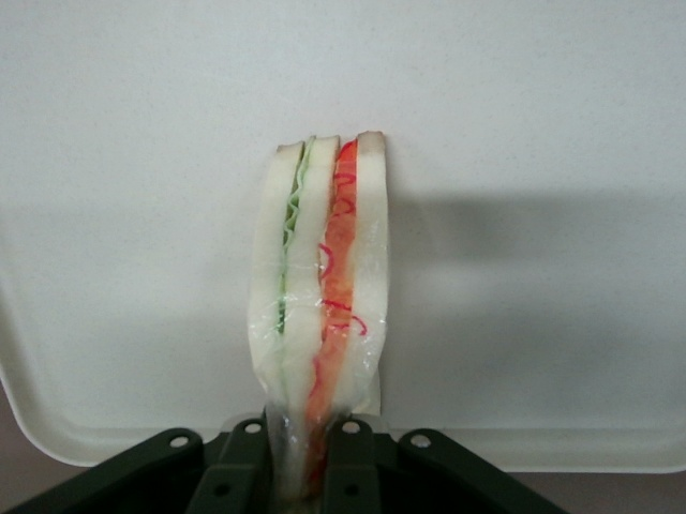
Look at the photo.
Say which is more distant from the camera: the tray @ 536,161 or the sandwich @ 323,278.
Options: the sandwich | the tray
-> the tray
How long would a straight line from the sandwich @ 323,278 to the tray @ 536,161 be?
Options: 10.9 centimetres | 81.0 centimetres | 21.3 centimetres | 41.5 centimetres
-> 10.9 centimetres
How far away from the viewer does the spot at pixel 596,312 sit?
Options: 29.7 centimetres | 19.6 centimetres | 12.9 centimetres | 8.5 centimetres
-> 19.6 centimetres
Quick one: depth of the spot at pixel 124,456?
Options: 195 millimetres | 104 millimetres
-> 104 millimetres
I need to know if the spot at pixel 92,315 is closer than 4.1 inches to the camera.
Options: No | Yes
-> No
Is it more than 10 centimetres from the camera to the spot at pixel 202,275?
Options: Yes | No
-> Yes
